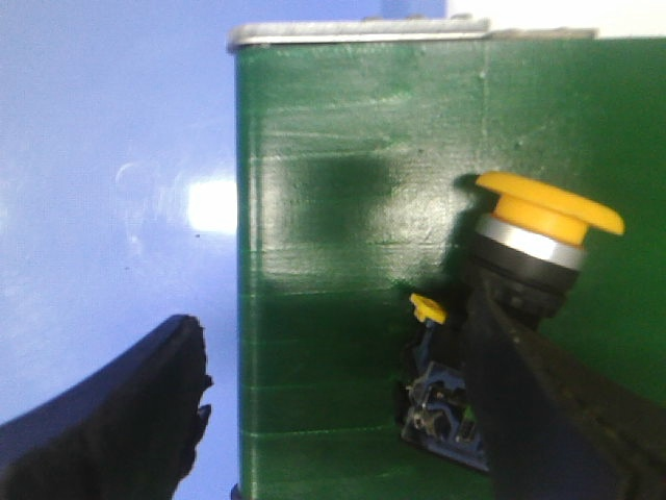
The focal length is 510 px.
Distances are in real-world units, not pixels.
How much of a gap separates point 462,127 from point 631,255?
65 mm

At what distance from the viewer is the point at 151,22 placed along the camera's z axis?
8.92 inches

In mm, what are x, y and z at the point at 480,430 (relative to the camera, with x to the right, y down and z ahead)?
(32, 44, 112)

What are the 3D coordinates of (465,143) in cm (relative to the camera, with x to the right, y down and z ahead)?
(4.1, -2.6, 16.0)

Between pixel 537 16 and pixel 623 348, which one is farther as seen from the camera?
pixel 537 16

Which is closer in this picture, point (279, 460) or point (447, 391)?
point (447, 391)

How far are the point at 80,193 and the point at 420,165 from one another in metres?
0.159

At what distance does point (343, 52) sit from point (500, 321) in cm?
9.6

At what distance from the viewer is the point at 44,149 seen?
0.232m

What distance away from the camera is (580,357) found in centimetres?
16.2

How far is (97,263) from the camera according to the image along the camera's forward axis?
23.3 centimetres

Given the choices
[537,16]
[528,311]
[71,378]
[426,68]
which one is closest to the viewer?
[528,311]

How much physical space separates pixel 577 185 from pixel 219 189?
14.5 cm

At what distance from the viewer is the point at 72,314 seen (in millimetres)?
235

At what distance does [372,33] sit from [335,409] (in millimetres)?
119

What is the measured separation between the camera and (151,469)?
91mm

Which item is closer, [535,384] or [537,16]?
[535,384]

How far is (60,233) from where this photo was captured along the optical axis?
23.3 centimetres

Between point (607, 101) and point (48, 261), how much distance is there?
0.764 feet

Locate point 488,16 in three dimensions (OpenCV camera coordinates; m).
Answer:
(0.066, -0.089, 0.218)

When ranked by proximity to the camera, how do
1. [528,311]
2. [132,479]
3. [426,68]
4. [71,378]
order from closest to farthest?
[132,479], [528,311], [426,68], [71,378]

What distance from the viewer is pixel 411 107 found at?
0.159m

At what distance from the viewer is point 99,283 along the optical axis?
9.19 inches
